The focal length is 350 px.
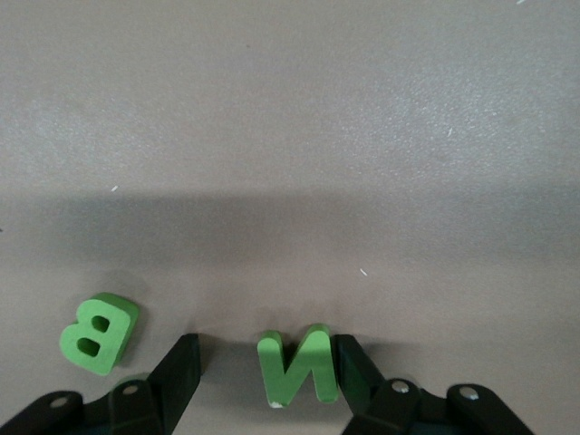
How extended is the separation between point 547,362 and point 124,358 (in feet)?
0.591

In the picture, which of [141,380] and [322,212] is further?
[322,212]

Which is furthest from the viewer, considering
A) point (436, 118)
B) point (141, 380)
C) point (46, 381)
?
point (46, 381)

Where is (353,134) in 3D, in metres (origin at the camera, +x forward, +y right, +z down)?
(0.137, 0.024, -0.033)

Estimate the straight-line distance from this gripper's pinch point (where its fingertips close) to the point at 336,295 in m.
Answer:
0.045

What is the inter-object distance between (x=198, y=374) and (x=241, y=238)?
0.063m

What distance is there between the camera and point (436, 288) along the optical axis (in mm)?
143

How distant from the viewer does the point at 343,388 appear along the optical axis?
14.0 centimetres

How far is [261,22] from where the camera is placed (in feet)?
0.442

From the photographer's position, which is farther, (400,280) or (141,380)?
(400,280)

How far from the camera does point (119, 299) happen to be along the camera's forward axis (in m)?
0.147

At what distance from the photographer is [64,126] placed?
0.468 feet

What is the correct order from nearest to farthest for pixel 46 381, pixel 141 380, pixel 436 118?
pixel 141 380
pixel 436 118
pixel 46 381

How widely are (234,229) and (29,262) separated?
9.1cm

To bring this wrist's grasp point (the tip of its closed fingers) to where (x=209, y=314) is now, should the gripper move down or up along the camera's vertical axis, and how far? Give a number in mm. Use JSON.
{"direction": "up", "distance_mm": 19}

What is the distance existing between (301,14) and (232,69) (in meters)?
0.034

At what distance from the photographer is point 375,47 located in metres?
0.134

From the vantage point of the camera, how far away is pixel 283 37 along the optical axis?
13.5 cm

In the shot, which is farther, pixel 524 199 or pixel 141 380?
pixel 524 199

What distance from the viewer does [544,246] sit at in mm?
139

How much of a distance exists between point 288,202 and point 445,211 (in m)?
0.063

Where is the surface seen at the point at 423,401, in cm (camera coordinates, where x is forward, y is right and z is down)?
(10.8, 4.1, 5.7)

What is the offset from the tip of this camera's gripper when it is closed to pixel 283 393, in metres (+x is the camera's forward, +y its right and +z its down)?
(-0.022, 0.007, 0.011)

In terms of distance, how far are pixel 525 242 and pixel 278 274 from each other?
0.327 feet

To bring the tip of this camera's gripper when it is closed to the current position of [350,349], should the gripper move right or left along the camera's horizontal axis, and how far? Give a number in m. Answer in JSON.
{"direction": "right", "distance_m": 0.033}

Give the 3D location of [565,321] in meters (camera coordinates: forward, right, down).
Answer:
(0.142, 0.111, 0.042)

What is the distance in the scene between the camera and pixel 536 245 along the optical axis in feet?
0.456
